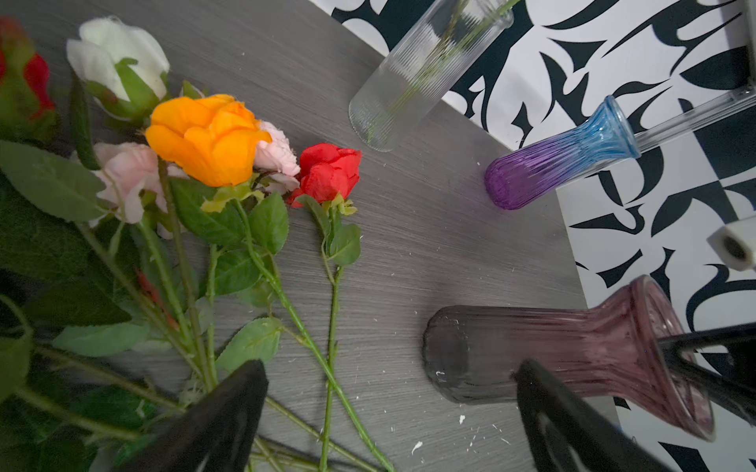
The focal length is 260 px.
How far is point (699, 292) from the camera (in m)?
0.570
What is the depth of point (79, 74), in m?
0.163
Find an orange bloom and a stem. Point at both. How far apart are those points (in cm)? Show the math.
Orange bloom: pixel (206, 135), depth ≈ 17.1 cm
Stem: pixel (106, 431), depth ≈ 14.5 cm
Difference across the image ≈ 16.5 cm
Depth difference = 17.1 - 14.5 = 2.6 cm
Distance = sqrt(difference across the image^2 + depth difference^2) = sqrt(16.5^2 + 2.6^2) = 16.7 cm
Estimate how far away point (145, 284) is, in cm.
17.2
